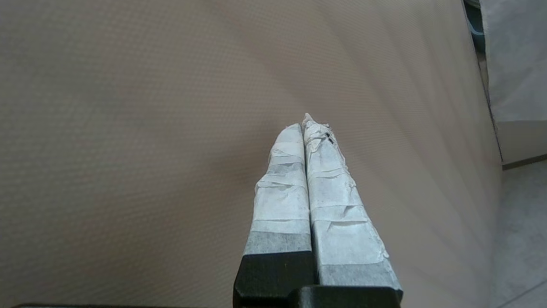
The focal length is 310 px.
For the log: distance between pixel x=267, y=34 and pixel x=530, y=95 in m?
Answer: 0.526 meters
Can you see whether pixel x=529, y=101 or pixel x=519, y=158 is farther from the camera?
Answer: pixel x=519, y=158
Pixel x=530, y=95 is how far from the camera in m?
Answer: 0.482 meters
